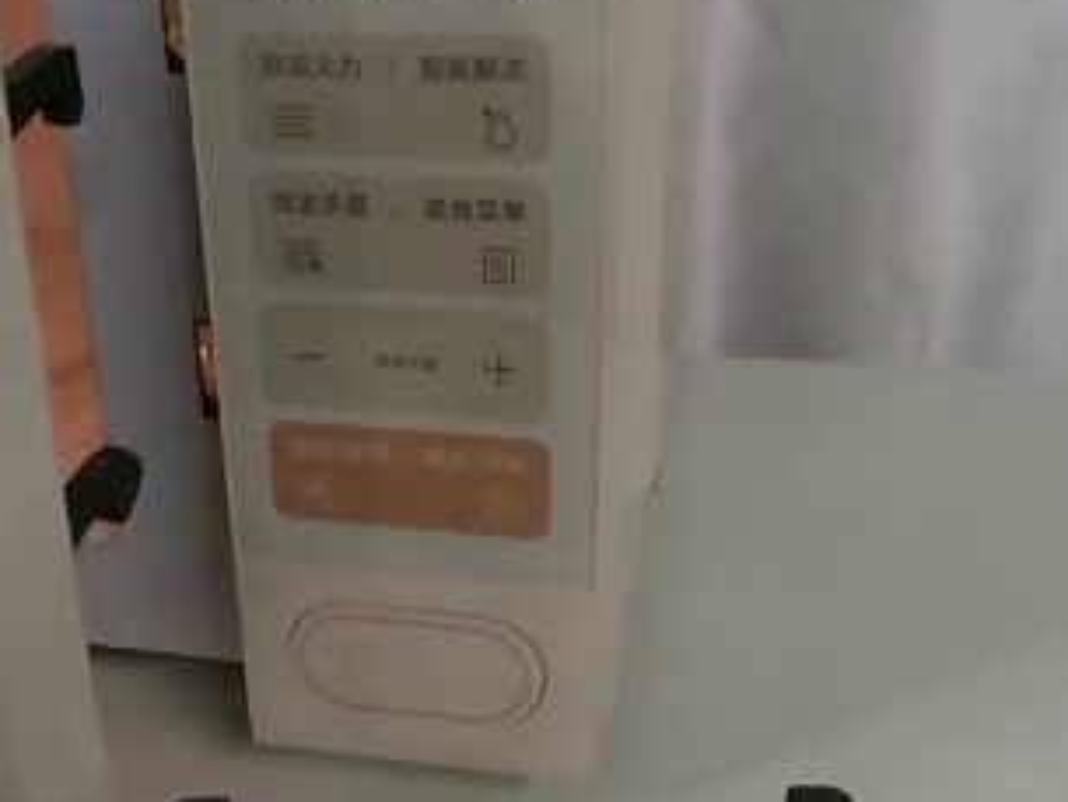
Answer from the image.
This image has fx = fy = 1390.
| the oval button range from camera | 305 millimetres. |
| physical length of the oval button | 57 millimetres. |
